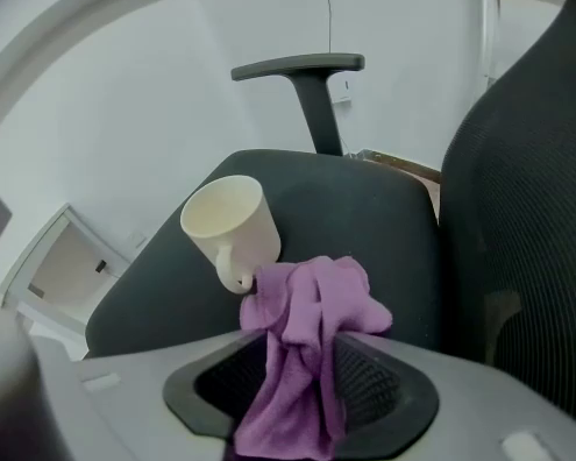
**Question:** What's the 3D distance point x=342, y=219 to point x=326, y=247? Use a full sentence.
**Answer:** Point x=342, y=219 and point x=326, y=247 sit about 0.045m from each other.

**Question:** What's the camera's distance to point x=343, y=211? Use a full sentence.
**Answer:** By my estimate, point x=343, y=211 is 0.222m from the camera.

**Question:** Tell me the distance from the camera to point x=342, y=219. Use a full sentence.
**Answer:** By my estimate, point x=342, y=219 is 0.215m from the camera.

**Question:** What's the distance from my viewpoint to point x=182, y=110? Use a full sentence.
**Answer:** Along the camera's viewing axis, point x=182, y=110 is 0.647m out.

**Question:** Work out how far point x=149, y=345 is from the camera's viewpoint. Use a full sentence.
**Answer:** In this image, the depth of point x=149, y=345 is roughly 0.177m.

**Question:** What is the depth separation between point x=413, y=141 and point x=396, y=160, the farther of the two? Use a full sentence.
**Answer:** The depth gap between point x=413, y=141 and the farther point x=396, y=160 is 0.174m.

**Question:** Estimate how far from the lens point x=326, y=247 is. Use a full sentence.
**Answer:** The distance from the camera to point x=326, y=247 is 0.198m.

